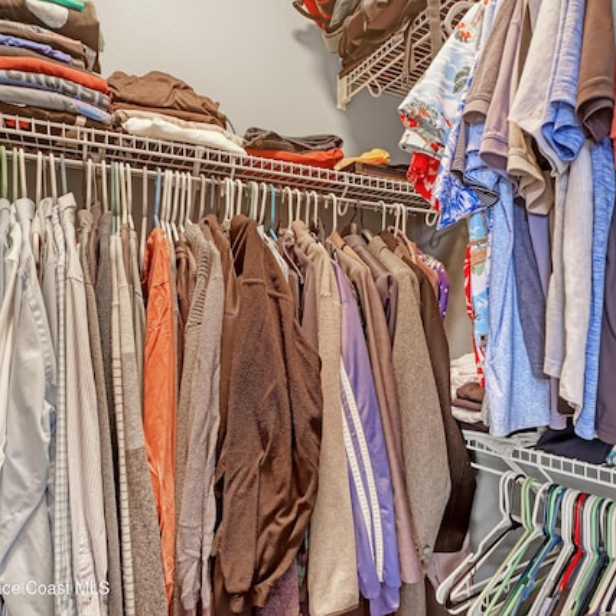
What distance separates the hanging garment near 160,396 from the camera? 129.7 cm.
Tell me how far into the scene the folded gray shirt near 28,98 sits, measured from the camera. 135.3 cm.
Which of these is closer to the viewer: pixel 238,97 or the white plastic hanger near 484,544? The white plastic hanger near 484,544.
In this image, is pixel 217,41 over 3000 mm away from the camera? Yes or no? No.
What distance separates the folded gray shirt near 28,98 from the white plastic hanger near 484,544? 133.2 cm.
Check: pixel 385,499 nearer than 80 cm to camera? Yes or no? No.
